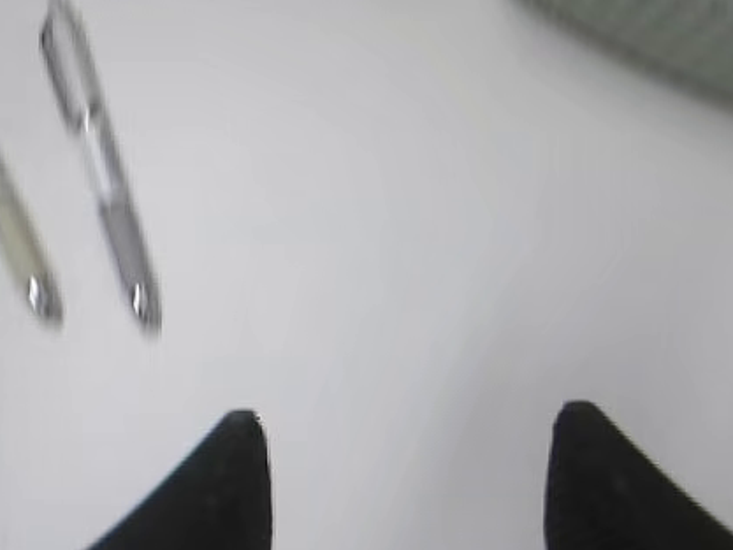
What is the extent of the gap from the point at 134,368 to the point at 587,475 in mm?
250

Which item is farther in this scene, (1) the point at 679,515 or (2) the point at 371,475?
(2) the point at 371,475

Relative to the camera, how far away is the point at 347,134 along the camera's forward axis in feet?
1.115

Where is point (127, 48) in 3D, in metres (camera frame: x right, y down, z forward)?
(-0.090, -0.086, 0.337)

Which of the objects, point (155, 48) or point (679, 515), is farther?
point (155, 48)

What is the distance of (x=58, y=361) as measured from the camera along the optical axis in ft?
1.053

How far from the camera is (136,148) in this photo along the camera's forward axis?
333 millimetres

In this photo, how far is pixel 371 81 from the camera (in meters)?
0.344

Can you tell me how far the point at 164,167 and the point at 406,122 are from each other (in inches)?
3.73

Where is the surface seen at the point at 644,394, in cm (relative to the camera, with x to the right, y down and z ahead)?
(11.0, 4.7, 33.5)

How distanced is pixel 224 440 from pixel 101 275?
234mm

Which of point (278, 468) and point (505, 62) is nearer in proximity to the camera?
point (278, 468)

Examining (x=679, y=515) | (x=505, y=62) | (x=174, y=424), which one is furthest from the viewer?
(x=505, y=62)

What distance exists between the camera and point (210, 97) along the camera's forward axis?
338 mm

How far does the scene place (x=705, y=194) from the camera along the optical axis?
13.72 inches

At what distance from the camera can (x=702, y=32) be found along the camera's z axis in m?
0.296

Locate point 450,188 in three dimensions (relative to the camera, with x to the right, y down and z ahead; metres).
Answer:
(0.033, -0.034, 0.340)

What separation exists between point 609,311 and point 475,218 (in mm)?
65

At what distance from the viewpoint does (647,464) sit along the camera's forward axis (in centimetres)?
9.9

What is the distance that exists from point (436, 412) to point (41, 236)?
0.524ft

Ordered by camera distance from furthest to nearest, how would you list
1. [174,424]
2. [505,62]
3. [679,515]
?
[505,62]
[174,424]
[679,515]

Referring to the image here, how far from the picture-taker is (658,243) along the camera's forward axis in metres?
0.344

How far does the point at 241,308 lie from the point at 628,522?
25.3 cm
